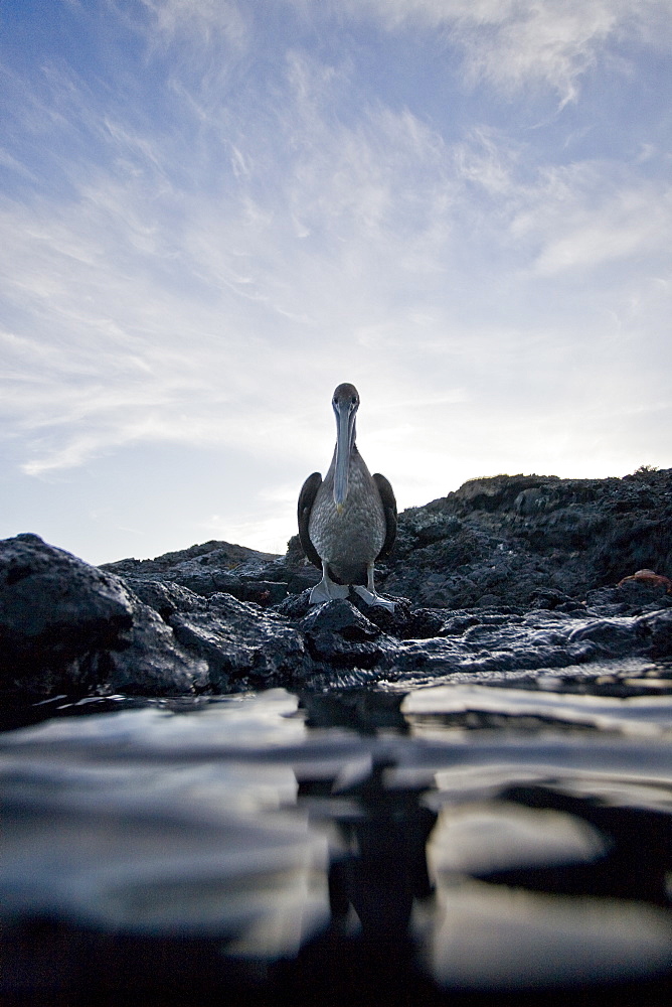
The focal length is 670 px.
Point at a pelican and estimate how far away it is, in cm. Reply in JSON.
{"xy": [347, 516], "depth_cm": 228.3}
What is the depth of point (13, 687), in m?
1.120
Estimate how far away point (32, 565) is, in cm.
119.3
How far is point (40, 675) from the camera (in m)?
1.137
